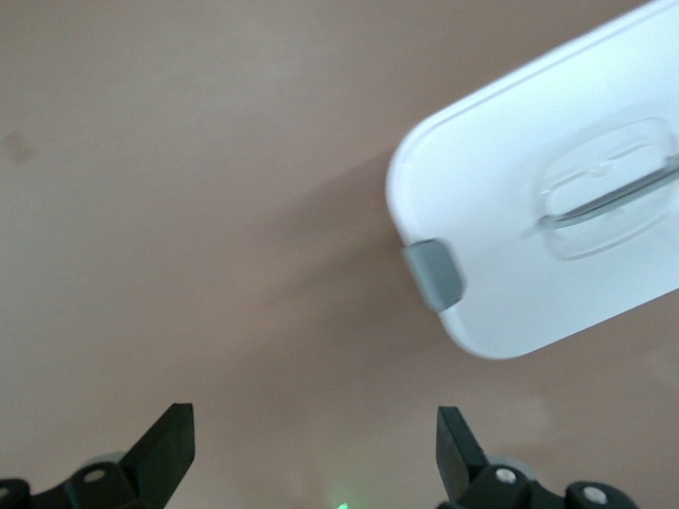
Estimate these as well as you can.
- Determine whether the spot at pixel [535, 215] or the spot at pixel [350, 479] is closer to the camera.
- the spot at pixel [535, 215]
